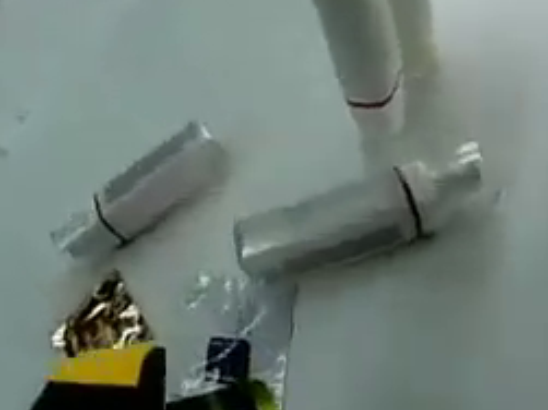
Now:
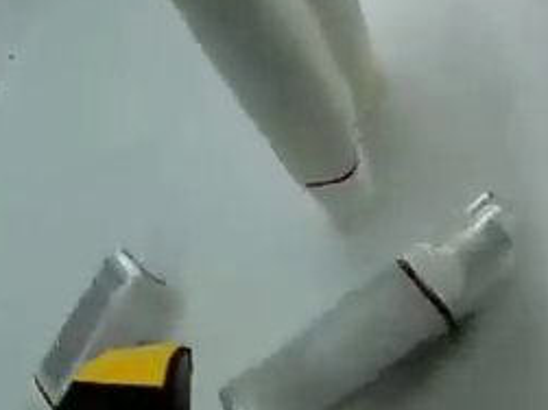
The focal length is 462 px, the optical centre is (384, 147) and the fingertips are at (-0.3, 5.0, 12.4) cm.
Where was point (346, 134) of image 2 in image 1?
[389, 76]
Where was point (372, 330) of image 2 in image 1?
[358, 214]
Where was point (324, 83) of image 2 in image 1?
[383, 38]
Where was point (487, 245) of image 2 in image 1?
[462, 178]
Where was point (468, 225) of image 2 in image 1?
[455, 161]
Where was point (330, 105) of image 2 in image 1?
[384, 54]
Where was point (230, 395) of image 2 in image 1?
[242, 228]
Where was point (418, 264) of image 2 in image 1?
[409, 177]
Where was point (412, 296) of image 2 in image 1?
[397, 198]
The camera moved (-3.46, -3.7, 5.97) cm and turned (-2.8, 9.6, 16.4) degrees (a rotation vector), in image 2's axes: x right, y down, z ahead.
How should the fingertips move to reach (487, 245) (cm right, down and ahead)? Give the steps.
Match in image 1: (462, 178)
Lens distortion: small
Corrected for the turn = (462, 178) rotated by (2.8, -9.6, -16.4) degrees = (387, 143)
Disparity in y = 143 − 245 = -102 px
Pixels from centre = 143 − 147 = -4 px
Depth = (focal length × move down − pixels from centre × move ahead) / disparity = (462 × (-3.7) − (-4) × 5.97) / (-102) = (-1709.4 − (-23.88)) / (-102) = -1685.52 / (-102) = 16.5 cm
Right of the camera = (x − centre x) × depth / focal length = (487 − 384) × 16.5 / 462 = 3.7 cm
Down from the camera = (y − centre y) × depth / focal length = (245 − 147) × 16.5 / 462 = 3.5 cm
Offset = (right, down, depth) − fingertips = (3.7, 3.5, 16.5) − (-0.3, 5.0, 12.4) = (4.0, -1.5, 4.1) cm
Between the fingers? no
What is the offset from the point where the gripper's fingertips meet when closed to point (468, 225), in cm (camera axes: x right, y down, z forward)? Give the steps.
Match in image 1: (455, 161)
Lens distortion: small
Corrected for the turn = (455, 161) rotated by (2.8, -9.6, -16.4) degrees = (376, 129)
Disparity in y = 129 − 225 = -96 px
Pixels from centre = 129 − 147 = -18 px
Depth = (focal length × move down − pixels from centre × move ahead) / disparity = (462 × (-3.7) − (-18) × 5.97) / (-96) = (-1709.4 − (-107.46)) / (-96) = -1601.94 / (-96) = 16.7 cm
Right of the camera = (x − centre x) × depth / focal length = (468 − 384) × 16.7 / 462 = 3.0 cm
Down from the camera = (y − centre y) × depth / focal length = (225 − 147) × 16.7 / 462 = 2.8 cm
Offset = (right, down, depth) − fingertips = (3.0, 2.8, 16.7) − (-0.3, 5.0, 12.4) = (3.3, -2.2, 4.3) cm
Between the fingers? no
